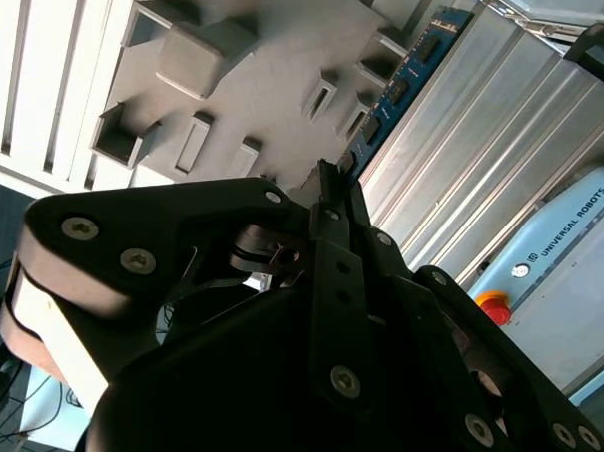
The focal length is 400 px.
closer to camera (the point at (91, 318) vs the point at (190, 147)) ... The point at (91, 318)
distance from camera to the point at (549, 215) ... 35.5 cm
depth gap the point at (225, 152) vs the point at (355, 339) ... 28.3 cm
